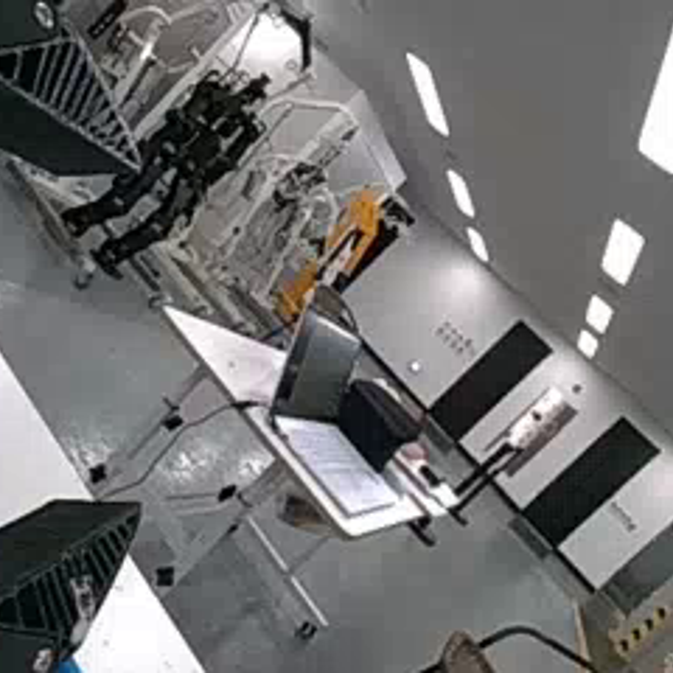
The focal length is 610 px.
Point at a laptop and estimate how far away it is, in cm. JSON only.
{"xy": [323, 354], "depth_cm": 131.4}
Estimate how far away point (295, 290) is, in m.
6.890
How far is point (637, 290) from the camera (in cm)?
546.5
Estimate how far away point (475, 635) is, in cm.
359.4
